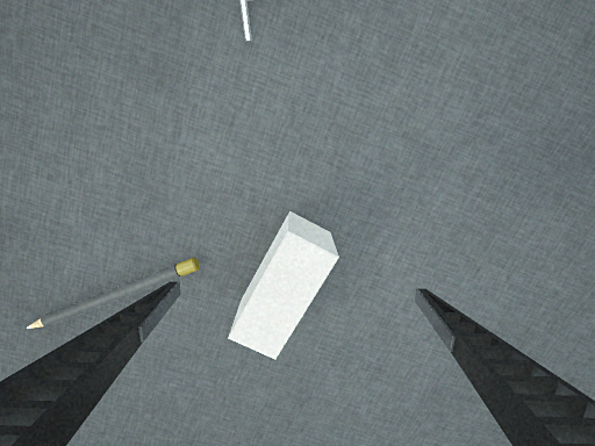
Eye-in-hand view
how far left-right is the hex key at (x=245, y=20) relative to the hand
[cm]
left 3.0 cm
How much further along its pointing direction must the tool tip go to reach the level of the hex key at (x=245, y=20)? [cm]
about 6.9 cm
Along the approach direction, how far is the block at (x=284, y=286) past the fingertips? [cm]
about 2.7 cm
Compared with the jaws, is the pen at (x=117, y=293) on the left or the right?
left
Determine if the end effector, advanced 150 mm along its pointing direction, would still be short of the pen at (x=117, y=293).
no
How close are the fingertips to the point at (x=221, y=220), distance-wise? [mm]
about 91 mm
